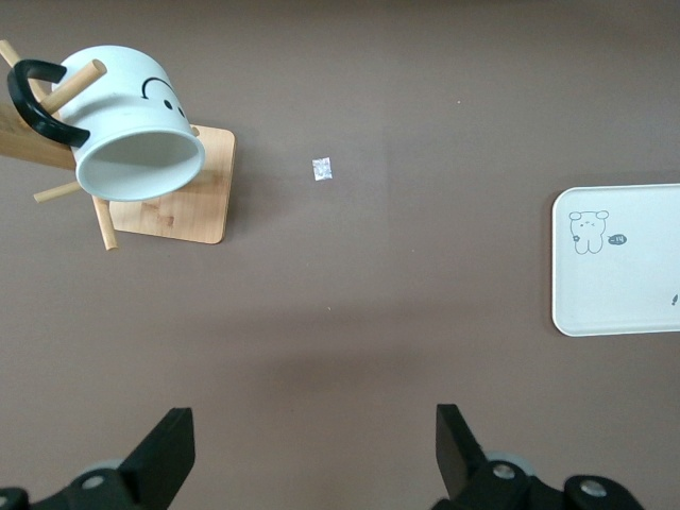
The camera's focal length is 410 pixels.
**Question:** If the end effector travels 200 mm straight along where it's pointed, does it stop short of the black handle at [36, 69]? Write 1 for yes and 0 for no.
**Answer:** 0

**Question:** Given the gripper's current pointing direction, how far ahead of the fingertips is the cup at [125, 128]?
**Answer:** 121 mm

**Question:** Shift the hand to face the black handle at [36, 69]: how much over and up or down?
**Answer:** 191 mm to the left, 177 mm up

**Question:** gripper to the cup at [125, 128]: go left or go right?
**Answer:** left

**Question:** In the eye-in-hand camera, how far vertically is the cup at [125, 128] from the gripper's approach line?
**Answer:** 140 mm up

